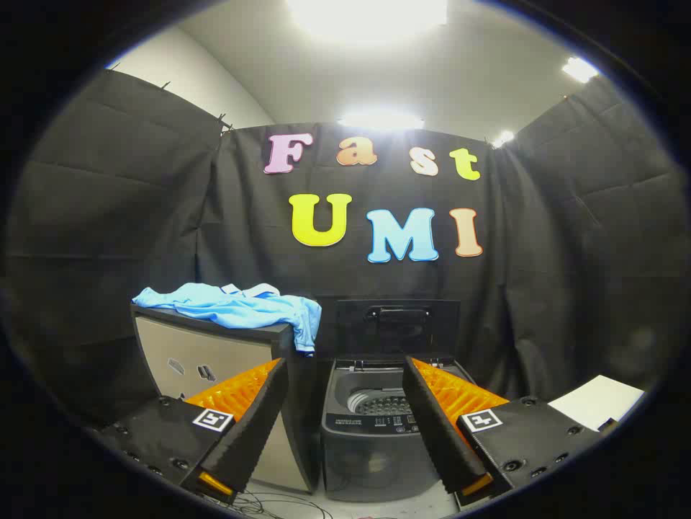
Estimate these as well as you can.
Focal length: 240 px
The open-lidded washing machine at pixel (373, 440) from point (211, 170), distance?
approx. 146 cm
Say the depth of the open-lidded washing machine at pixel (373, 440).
approx. 35 cm
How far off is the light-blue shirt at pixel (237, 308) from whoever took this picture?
approx. 38 cm
